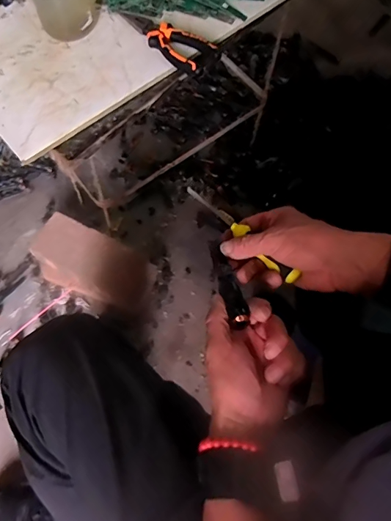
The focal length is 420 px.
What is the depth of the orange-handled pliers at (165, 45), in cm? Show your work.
Edge pixels: (122, 14), (218, 59)
Real span across the line of sight ~ 13.7 cm
Span in the image = sqrt((218 - 122)**2 + (59 - 14)**2) = 106 px
Depth = focal length * real span / span in the image = 420 * 13.7 / 106 = 54.3 cm
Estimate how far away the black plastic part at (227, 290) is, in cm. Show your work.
Edge pixels: (213, 241), (243, 329)
Real span across the line of sight ~ 9.1 cm
Span in the image = sqrt((243 - 213)**2 + (329 - 241)**2) = 93 px
Depth = focal length * real span / span in the image = 420 * 9.1 / 93 = 41.1 cm
